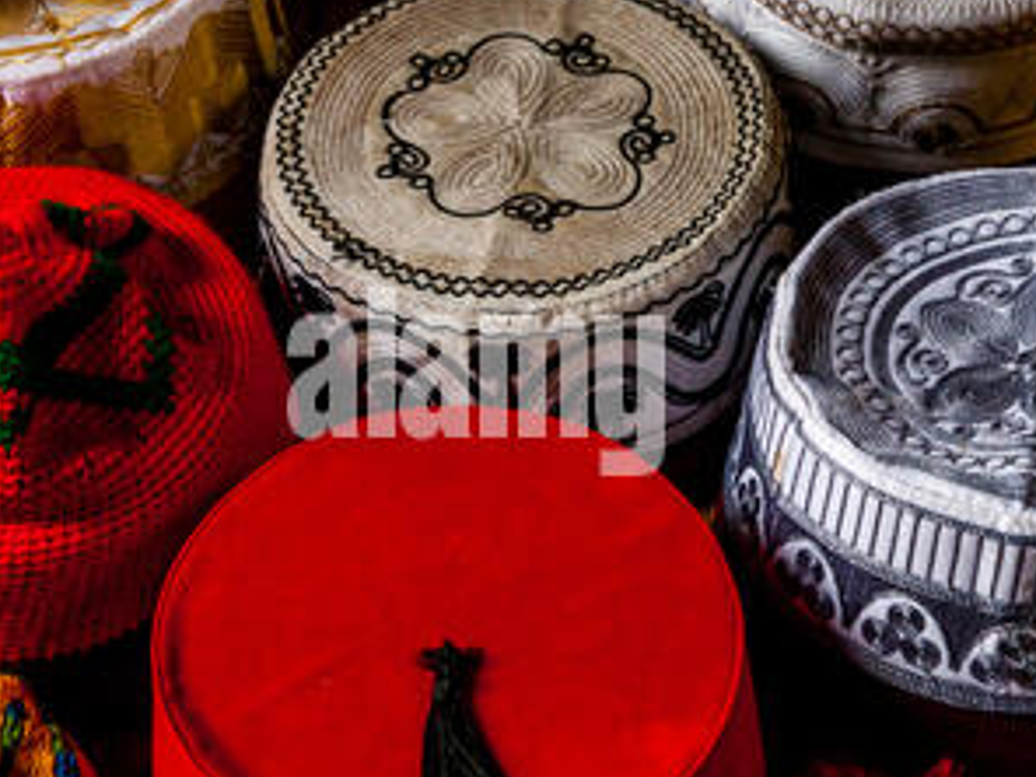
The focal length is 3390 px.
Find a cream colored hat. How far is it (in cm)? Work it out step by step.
Location: (537, 173)
Opposite edges: (271, 124), (782, 215)
Apparent size = √((782 − 271)² + (215 − 124)²) = 519 px
Physical size ≈ 16.8 cm
Distance = focal length × physical size / apparent size = 3390 × 16.8 / 519 = 109.7 cm
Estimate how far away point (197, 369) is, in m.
1.026
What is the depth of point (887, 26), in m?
1.117
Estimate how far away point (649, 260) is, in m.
1.063
